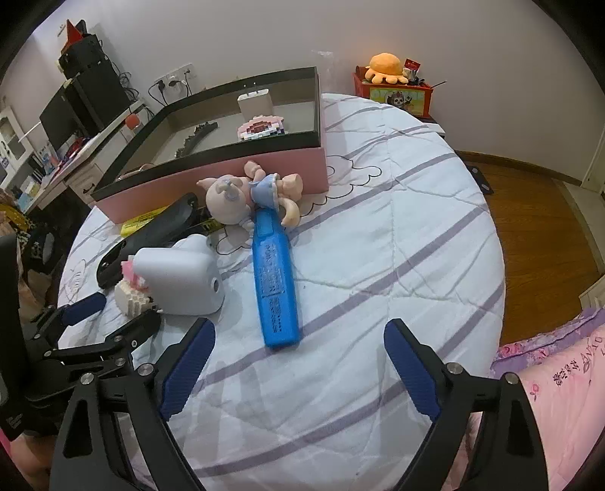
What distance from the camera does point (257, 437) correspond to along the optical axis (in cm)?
10.4

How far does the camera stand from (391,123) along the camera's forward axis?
23.8 centimetres

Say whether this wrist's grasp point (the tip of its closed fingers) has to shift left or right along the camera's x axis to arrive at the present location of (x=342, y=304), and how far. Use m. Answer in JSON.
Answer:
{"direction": "right", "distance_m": 0.026}

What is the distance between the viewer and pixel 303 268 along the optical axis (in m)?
0.159

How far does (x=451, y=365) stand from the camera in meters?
0.068

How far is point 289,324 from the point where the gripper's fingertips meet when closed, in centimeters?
0.6

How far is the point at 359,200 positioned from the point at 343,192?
0.67 inches

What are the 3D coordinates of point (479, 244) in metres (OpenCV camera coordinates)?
(0.141, -0.012, 0.141)

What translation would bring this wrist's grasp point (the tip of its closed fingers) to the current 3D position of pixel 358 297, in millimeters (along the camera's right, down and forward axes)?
(36, -13, 12)

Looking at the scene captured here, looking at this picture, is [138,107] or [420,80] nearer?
[420,80]

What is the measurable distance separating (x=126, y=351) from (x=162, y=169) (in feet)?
0.511

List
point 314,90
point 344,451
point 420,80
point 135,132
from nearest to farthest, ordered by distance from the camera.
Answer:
point 344,451 → point 314,90 → point 420,80 → point 135,132

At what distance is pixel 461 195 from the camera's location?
168mm

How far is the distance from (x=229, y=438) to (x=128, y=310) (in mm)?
117

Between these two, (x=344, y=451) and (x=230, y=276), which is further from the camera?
(x=230, y=276)

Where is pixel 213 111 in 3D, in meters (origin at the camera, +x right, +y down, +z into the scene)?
(-0.147, -0.257, 0.327)

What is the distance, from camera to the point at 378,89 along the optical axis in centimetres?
72.4

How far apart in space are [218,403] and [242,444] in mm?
30

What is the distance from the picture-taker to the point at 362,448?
93 mm

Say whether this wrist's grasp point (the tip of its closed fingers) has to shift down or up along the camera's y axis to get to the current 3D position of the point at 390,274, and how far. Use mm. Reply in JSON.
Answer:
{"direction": "up", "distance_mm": 27}

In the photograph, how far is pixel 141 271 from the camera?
125 millimetres

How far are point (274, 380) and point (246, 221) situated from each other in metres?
0.117

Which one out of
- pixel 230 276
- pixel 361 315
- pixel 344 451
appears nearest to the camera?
pixel 344 451

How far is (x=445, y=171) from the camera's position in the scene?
0.606 ft

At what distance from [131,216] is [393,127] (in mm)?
334

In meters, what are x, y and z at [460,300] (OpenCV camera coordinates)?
(0.107, 0.027, 0.124)

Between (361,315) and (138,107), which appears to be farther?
(138,107)
